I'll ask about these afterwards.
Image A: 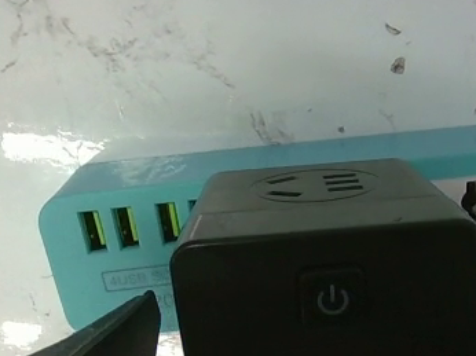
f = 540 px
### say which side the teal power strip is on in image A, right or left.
left

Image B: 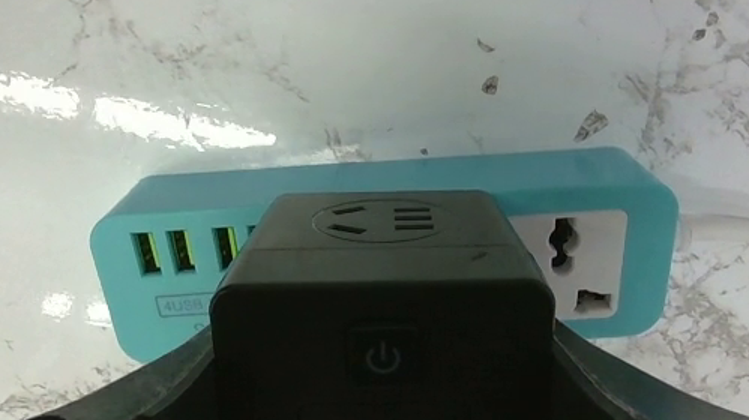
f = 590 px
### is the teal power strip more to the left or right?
left

